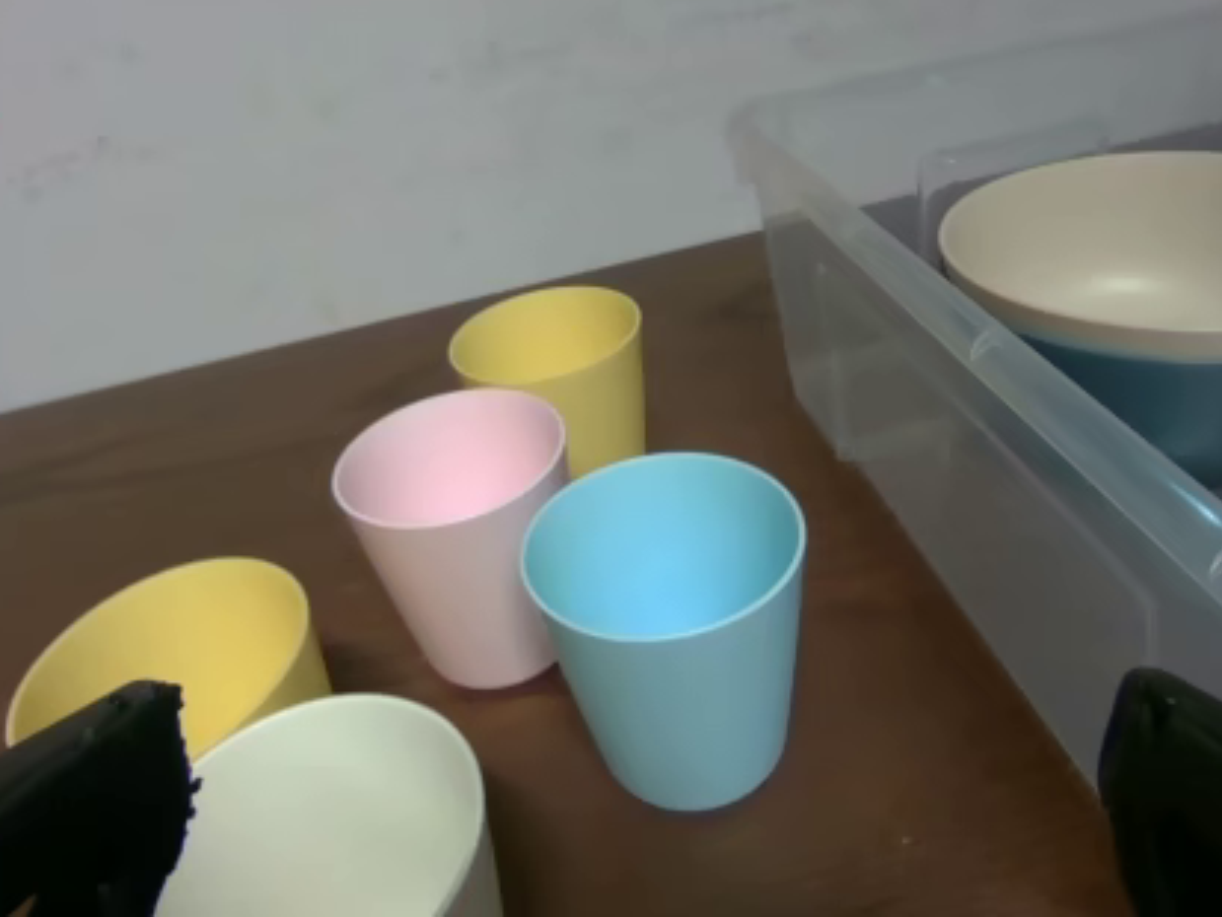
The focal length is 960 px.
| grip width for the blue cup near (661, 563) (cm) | 6.4 |
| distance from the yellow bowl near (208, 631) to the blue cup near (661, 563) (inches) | 5.3 |
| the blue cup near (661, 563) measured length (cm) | 9.9 |
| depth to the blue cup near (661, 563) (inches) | 11.8 |
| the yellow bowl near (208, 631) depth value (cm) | 28.1 |
